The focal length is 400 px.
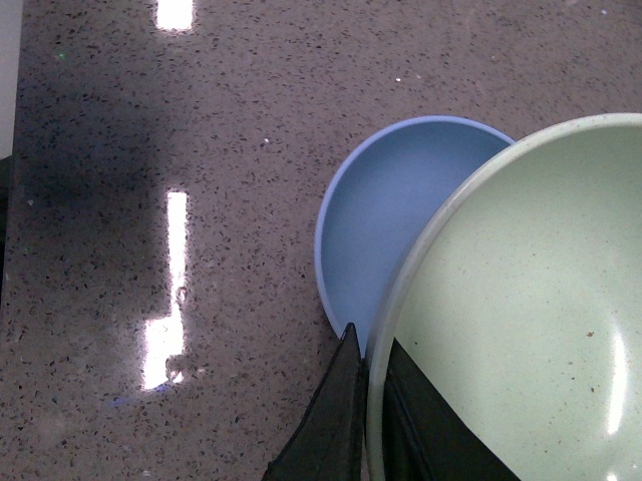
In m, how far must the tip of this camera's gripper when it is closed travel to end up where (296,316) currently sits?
0.121

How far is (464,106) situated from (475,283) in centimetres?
17.3

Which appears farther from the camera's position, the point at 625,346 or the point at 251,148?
the point at 251,148

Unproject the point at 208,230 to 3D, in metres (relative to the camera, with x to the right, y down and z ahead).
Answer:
(-0.061, -0.008, 0.214)

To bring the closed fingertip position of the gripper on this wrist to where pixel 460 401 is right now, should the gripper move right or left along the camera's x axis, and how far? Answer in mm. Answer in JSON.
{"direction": "right", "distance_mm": 36}

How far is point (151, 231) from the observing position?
0.684 feet

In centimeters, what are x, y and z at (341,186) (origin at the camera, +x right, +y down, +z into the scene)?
(0.9, -2.8, 18.9)

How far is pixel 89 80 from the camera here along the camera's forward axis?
21.2 cm

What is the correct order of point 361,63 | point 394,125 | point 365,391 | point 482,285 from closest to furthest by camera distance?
point 365,391 → point 482,285 → point 394,125 → point 361,63

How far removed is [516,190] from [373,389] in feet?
0.242

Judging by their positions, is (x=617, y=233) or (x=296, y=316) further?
(x=296, y=316)

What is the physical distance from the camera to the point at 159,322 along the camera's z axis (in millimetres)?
203

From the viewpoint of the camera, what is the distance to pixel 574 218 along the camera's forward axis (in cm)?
12.6

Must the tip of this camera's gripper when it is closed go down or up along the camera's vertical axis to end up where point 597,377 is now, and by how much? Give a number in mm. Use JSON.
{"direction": "down", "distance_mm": 23}

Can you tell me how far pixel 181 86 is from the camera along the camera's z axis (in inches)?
8.71

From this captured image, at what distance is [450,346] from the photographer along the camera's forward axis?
0.401 ft

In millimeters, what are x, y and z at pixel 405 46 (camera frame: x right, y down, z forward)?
(54, -127, 253)

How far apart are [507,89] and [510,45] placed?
0.033 m

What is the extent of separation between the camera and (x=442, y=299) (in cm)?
11.9

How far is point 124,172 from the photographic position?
0.688 feet

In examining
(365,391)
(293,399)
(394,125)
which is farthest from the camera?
(293,399)

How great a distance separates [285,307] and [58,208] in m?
0.126

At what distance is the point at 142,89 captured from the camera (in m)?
0.217

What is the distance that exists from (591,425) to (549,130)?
108mm

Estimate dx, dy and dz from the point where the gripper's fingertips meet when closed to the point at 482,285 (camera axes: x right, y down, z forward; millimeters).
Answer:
(42, -10, 23)

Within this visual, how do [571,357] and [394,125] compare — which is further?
[394,125]

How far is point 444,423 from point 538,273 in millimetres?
82
